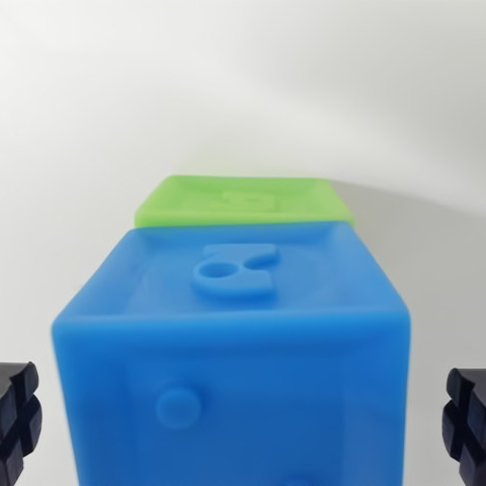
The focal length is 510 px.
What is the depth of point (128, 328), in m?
0.076
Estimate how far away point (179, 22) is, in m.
0.158
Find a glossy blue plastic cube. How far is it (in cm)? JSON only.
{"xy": [232, 354], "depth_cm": 7.9}
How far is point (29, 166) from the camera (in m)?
0.170
